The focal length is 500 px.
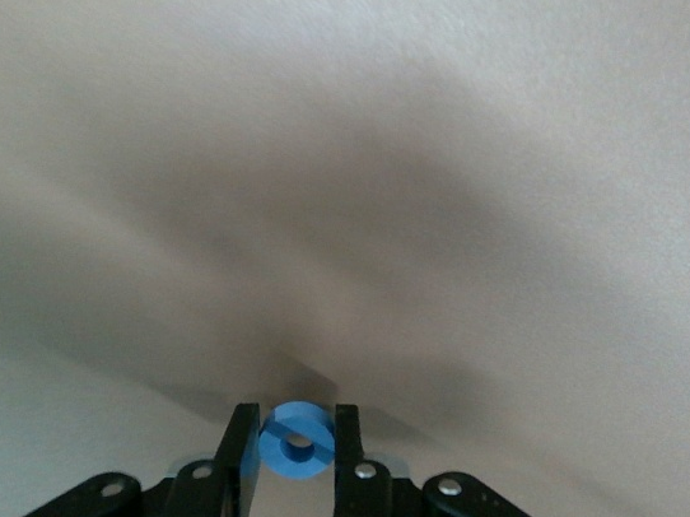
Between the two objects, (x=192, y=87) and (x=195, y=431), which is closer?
(x=192, y=87)

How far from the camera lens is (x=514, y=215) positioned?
141 millimetres

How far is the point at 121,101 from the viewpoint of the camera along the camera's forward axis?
13.1 centimetres

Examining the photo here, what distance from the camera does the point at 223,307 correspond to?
0.502ft

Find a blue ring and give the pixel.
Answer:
(298, 441)

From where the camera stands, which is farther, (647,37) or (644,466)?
(644,466)

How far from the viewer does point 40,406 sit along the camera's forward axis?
0.552 ft

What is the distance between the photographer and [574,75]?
0.127 metres

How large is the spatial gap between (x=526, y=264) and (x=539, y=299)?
0.013 m

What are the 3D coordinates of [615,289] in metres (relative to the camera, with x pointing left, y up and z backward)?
(-0.080, -0.009, -0.148)

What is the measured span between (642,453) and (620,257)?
73 millimetres

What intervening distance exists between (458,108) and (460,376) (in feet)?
0.272

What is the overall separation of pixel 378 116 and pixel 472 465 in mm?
122

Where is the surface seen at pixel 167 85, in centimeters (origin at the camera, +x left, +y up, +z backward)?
(4.8, 4.6, -12.9)

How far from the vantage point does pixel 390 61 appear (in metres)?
0.126

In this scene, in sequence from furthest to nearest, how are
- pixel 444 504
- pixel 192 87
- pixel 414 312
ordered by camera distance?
pixel 414 312
pixel 192 87
pixel 444 504

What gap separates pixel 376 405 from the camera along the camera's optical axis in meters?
0.165

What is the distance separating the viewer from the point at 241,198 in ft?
0.460
